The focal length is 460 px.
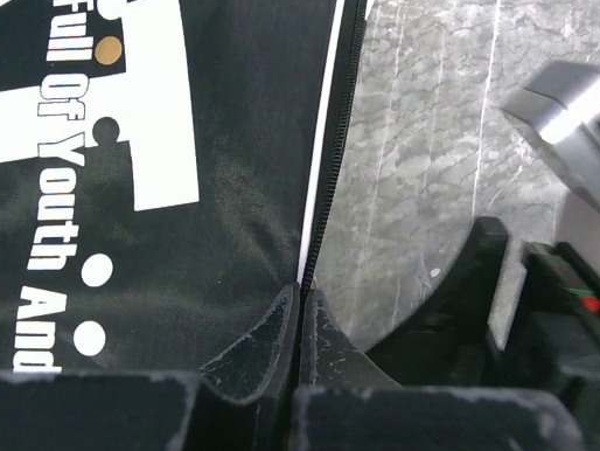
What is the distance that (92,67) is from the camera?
0.665 ft

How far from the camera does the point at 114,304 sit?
193mm

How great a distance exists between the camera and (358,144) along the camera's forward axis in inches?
11.62

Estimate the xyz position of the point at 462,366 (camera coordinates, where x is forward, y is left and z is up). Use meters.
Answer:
(0.184, -0.068, -0.059)

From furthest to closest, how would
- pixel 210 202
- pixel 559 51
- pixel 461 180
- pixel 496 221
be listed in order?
pixel 559 51, pixel 461 180, pixel 210 202, pixel 496 221

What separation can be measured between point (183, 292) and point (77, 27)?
4.87 inches

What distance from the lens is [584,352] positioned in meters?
0.11

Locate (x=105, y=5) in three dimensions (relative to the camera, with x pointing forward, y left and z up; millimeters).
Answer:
(204, 84, 95)

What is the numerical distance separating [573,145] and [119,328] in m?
0.18

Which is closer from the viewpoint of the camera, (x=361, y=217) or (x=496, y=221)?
(x=496, y=221)

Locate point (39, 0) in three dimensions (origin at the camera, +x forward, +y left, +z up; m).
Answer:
(0.207, 0.113, 0.097)

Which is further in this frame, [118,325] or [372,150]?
[372,150]

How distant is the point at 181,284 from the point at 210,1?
12.2 centimetres

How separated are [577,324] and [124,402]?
0.12 meters

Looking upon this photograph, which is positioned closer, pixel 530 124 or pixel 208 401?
pixel 208 401

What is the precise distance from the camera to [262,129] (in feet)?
0.64

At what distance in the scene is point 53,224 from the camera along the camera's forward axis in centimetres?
19.8

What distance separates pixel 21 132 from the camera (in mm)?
202

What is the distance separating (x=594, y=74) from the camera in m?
0.12

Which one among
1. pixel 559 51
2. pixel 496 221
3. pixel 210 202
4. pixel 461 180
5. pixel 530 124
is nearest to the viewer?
pixel 530 124

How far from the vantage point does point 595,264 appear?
136 mm

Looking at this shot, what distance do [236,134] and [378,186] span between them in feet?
0.42

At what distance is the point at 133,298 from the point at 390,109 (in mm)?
202
